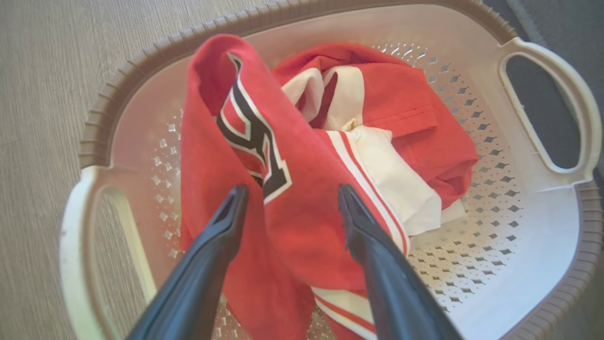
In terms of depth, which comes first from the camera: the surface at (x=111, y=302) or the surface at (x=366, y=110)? The surface at (x=366, y=110)
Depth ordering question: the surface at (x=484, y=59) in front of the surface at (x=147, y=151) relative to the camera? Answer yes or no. No
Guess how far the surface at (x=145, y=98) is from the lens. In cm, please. Approximately 13.1 centimeters
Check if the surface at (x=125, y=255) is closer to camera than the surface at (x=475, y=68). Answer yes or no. No
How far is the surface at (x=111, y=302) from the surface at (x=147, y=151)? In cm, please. Approximately 17.5 centimeters
